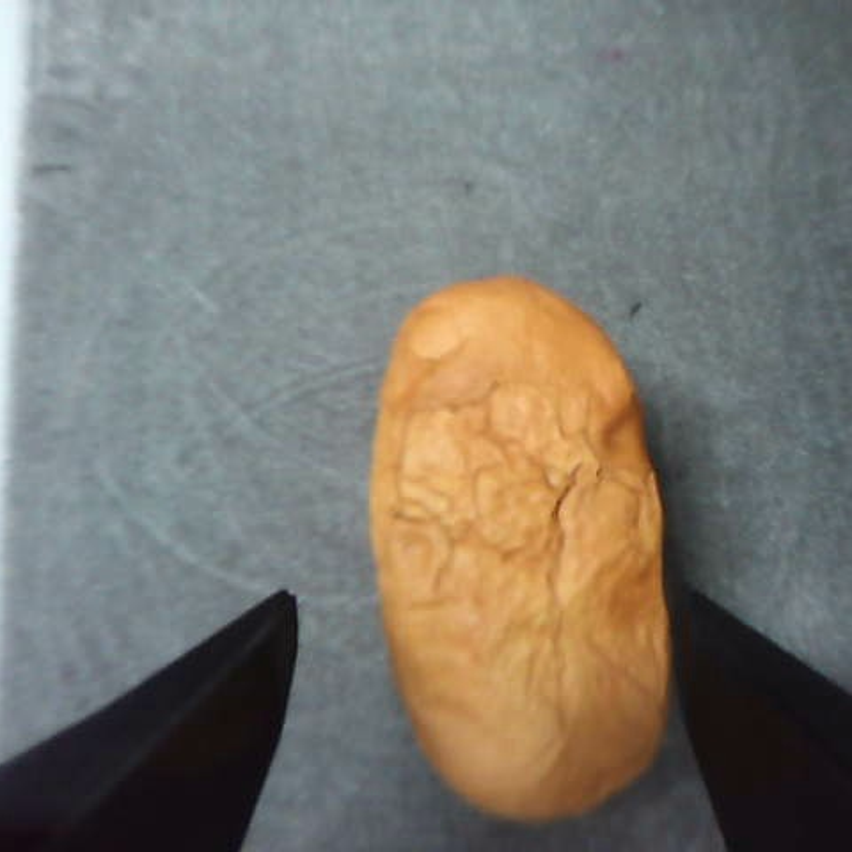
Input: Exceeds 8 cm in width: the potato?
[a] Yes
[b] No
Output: b
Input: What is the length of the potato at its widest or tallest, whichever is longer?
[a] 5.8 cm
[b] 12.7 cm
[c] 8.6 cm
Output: c
